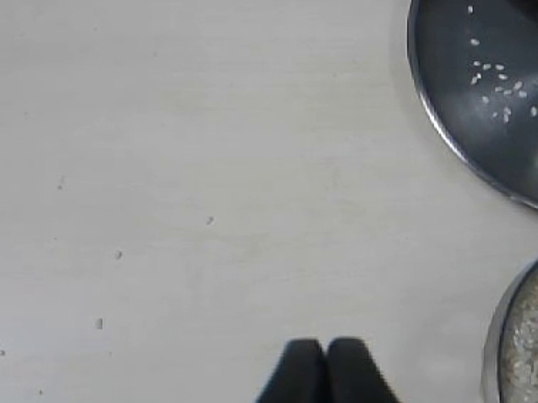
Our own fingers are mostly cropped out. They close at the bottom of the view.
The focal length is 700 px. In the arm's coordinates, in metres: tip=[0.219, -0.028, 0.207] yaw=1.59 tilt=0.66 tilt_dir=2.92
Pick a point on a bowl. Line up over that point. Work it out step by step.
Bowl: at (490, 382)
Spot straight below the gripper: (233, 401)
Gap right in the image ≈ 0.102 m
Gap up in the image ≈ 0.008 m
Image right, in the arm's axes = (cos(yaw), sin(yaw)) = (cos(1.59), sin(1.59)) = (-0.019, 1.000)
Image up, in the arm's axes = (-sin(yaw), cos(yaw)) = (-1.000, -0.019)
Move = gap right × image right + gap up × image up = 0.102 × (-0.019, 1.000) + 0.008 × (-1.000, -0.019) = (-0.010, 0.102) m
New position = tip + move = (0.219, -0.028) + (-0.010, 0.102) = (0.209, 0.074) m
Distance to move = √((-0.010)² + 0.102²) = 0.102 m
Lined up already (within 0.02 m)? 0.102 ≥ 0.02, so no
